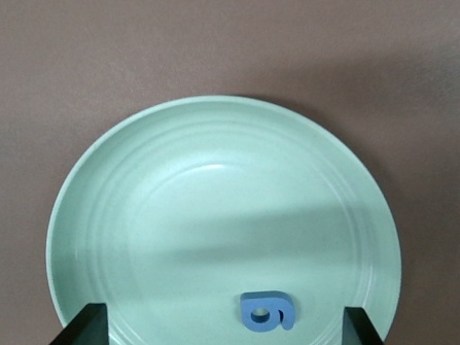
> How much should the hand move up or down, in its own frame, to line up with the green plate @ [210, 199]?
42 mm up
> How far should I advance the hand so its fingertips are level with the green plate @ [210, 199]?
76 mm
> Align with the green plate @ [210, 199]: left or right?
left
